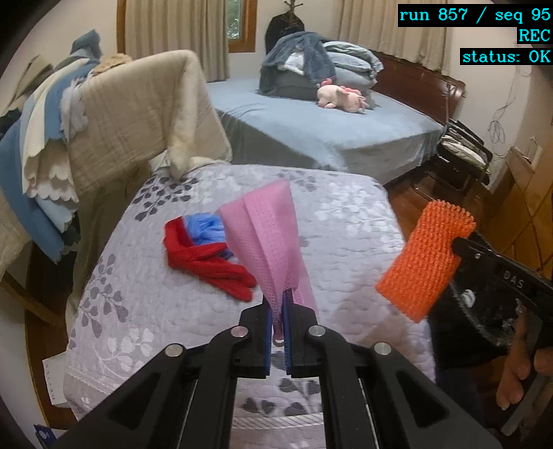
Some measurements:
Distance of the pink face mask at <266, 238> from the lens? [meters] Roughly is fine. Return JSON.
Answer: {"result_m": 0.10}
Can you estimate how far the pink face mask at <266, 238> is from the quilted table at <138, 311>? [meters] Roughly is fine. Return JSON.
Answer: {"result_m": 0.27}
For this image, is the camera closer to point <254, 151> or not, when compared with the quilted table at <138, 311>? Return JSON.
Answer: {"result": false}
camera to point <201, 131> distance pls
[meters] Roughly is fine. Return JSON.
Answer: {"result_m": 0.52}
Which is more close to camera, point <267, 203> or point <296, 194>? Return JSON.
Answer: {"result": "point <267, 203>"}
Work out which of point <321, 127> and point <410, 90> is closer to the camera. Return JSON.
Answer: {"result": "point <321, 127>"}
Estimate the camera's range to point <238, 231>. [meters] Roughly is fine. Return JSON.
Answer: {"result_m": 0.10}
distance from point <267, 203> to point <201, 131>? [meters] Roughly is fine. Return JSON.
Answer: {"result_m": 0.54}
